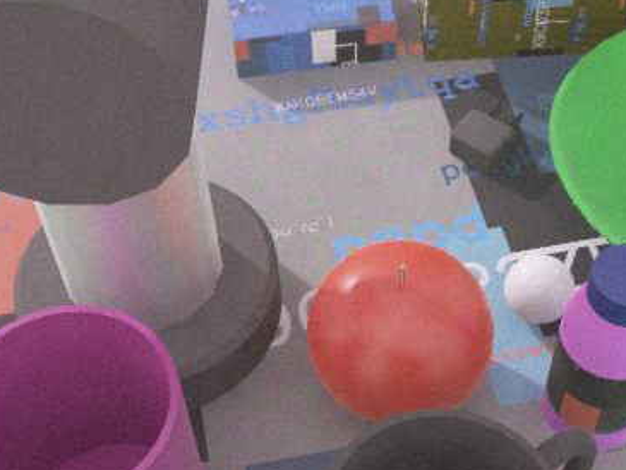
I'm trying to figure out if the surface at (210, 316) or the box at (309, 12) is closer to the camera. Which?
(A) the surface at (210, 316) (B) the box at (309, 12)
A

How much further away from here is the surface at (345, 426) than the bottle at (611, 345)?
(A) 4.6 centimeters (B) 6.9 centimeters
B

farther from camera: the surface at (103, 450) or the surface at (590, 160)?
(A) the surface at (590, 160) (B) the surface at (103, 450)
A

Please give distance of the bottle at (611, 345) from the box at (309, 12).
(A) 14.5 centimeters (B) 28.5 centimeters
B

